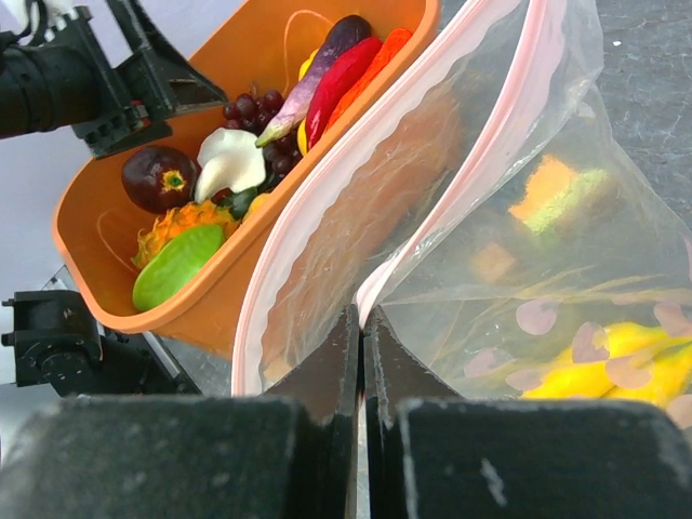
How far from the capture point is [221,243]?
0.413 metres

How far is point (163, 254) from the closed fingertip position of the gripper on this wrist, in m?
0.306

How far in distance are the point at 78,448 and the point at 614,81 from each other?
21.23 inches

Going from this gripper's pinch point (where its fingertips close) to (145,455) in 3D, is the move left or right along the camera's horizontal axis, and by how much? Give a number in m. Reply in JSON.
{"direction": "left", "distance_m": 0.019}

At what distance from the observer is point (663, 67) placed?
43.2 centimetres

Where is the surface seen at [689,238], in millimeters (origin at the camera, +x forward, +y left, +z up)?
(344, -264, 16)

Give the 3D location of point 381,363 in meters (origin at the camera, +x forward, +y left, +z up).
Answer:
(0.096, -0.007, -0.021)

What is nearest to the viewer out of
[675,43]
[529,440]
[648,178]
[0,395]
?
[529,440]

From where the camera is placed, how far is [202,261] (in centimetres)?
40.2

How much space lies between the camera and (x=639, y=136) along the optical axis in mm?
407

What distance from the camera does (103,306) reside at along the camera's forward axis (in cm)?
37.2

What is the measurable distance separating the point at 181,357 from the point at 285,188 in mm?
297

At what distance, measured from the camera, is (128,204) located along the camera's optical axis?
0.529 meters

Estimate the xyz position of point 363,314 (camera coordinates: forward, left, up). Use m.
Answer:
(0.129, -0.005, -0.015)

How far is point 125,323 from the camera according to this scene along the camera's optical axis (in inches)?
13.34

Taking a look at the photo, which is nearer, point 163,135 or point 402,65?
point 402,65

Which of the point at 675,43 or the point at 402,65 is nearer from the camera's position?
the point at 402,65

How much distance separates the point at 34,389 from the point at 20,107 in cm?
46.0

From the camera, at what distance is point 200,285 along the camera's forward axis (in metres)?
0.325

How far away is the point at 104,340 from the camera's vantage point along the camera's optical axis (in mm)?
498

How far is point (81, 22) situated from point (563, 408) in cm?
42.4

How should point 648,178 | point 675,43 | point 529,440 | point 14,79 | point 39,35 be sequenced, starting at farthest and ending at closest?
1. point 675,43
2. point 648,178
3. point 39,35
4. point 14,79
5. point 529,440

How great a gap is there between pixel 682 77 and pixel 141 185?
1.734 feet

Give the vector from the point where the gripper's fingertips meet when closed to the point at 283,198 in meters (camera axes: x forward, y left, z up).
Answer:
(0.183, 0.049, 0.060)

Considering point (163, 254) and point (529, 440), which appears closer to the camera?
point (529, 440)

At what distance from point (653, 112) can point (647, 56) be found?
0.248ft

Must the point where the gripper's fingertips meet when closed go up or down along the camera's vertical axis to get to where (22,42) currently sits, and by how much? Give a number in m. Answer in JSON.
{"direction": "up", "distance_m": 0.179}
